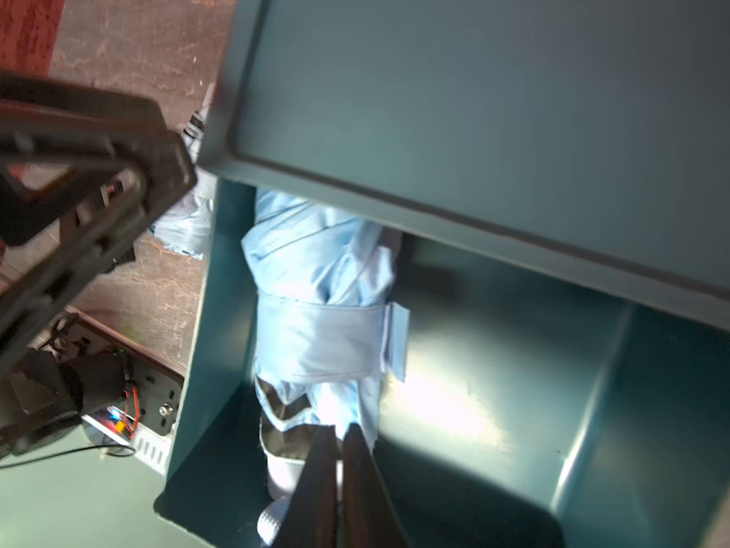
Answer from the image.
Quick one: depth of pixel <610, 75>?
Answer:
9.0 centimeters
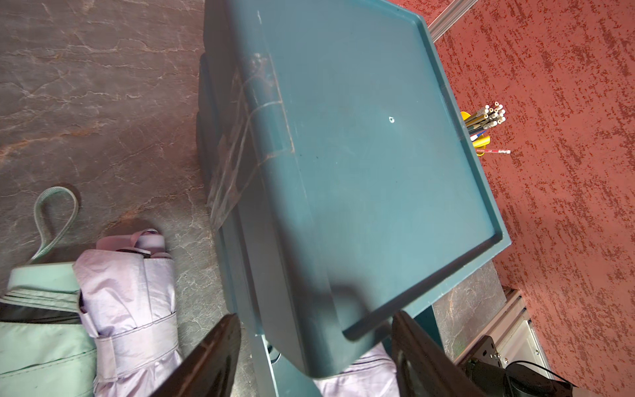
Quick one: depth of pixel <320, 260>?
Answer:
9.3 centimeters
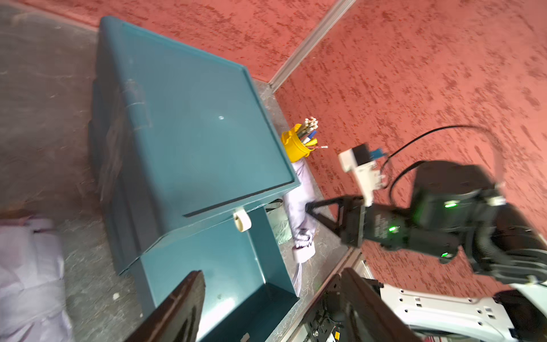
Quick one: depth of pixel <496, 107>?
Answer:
48.8 centimeters
